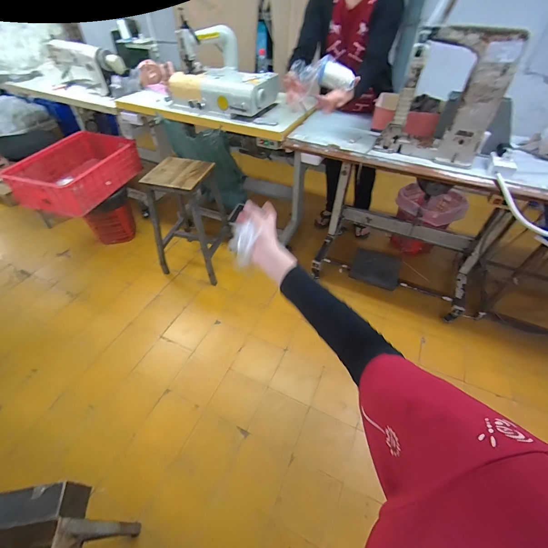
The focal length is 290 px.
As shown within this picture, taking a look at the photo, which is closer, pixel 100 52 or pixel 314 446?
pixel 314 446

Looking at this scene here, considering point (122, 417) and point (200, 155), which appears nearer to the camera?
point (122, 417)

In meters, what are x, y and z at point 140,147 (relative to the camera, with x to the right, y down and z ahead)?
(-0.875, -0.828, 1.866)

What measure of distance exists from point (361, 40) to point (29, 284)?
2.011 metres

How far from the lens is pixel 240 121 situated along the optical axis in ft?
4.305

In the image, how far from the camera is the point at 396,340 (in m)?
1.492

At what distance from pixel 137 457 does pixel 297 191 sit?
1498 millimetres

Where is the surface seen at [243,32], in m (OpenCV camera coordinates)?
(-0.196, -1.568, 1.851)

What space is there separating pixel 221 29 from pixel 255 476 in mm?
1882

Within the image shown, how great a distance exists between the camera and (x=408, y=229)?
5.273 feet

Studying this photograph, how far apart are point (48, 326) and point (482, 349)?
2.150m

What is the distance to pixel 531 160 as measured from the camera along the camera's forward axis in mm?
1087

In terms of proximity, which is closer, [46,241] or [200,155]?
[200,155]

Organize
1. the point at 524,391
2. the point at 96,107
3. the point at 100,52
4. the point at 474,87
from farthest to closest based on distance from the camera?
the point at 96,107 > the point at 100,52 > the point at 524,391 > the point at 474,87

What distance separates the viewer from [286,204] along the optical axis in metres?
1.988

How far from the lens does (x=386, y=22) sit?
1072mm

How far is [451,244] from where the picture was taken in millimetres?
1647

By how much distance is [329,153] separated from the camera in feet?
3.844

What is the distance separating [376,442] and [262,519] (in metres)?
0.937

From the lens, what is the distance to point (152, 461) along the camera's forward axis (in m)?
1.045

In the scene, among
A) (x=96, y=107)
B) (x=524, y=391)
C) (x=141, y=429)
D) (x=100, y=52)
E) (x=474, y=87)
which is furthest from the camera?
(x=96, y=107)

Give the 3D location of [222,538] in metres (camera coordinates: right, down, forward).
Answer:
(-0.169, 0.864, 0.933)

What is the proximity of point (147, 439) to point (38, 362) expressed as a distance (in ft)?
2.215
